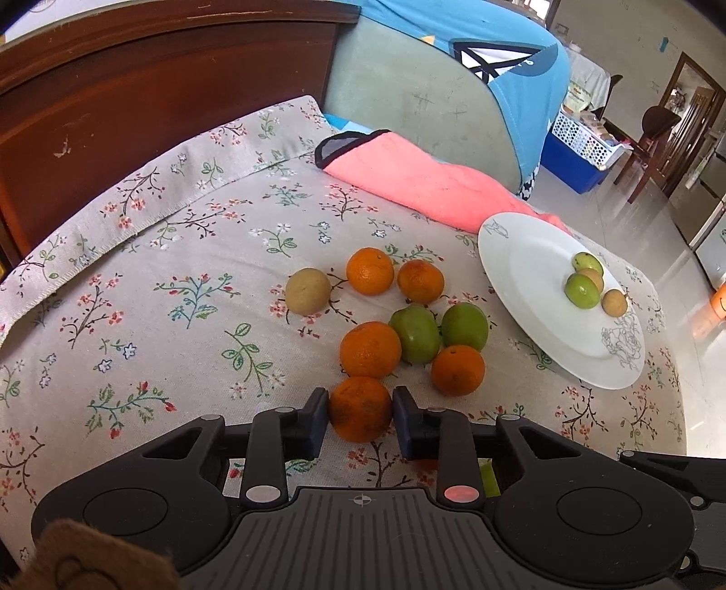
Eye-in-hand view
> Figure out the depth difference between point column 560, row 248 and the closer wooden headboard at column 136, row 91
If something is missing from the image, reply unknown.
About 5.6 inches.
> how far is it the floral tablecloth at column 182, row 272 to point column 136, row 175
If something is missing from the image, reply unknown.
About 4.1 inches.
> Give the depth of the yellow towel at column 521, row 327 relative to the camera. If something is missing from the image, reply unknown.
unknown
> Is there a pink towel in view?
Yes.
